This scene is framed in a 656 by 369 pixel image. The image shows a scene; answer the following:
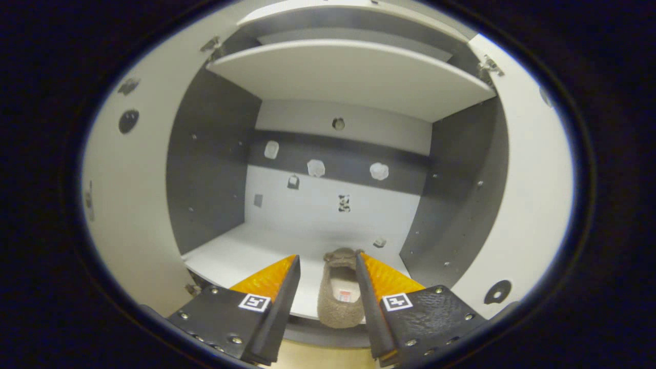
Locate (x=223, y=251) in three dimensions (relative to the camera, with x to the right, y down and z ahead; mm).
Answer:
(-247, 172, 310)

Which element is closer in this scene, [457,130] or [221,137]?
[457,130]

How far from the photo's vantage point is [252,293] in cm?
7.5

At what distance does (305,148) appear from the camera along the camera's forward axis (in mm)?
431

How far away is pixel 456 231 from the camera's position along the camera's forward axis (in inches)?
8.68

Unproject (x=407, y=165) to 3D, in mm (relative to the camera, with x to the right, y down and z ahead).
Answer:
(213, -69, 401)

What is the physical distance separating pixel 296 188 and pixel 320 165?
96 mm

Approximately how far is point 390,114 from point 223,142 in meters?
0.439

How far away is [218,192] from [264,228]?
0.199m

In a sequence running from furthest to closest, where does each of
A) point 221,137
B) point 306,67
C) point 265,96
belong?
1. point 265,96
2. point 221,137
3. point 306,67

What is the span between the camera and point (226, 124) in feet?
1.029

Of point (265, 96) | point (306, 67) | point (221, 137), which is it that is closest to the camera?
point (306, 67)

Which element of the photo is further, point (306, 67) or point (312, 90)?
point (312, 90)

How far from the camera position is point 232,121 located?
0.330 m

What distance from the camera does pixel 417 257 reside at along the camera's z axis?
0.332m

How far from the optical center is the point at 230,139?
34.6 cm

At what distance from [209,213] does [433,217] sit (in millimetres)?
525

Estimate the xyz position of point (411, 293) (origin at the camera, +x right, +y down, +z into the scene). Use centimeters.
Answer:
(4.7, 6.7, 6.6)

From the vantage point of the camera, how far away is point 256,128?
0.440 meters

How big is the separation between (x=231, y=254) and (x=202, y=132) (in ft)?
1.022

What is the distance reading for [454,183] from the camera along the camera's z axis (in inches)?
10.21

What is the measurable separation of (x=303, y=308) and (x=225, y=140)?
0.439 metres
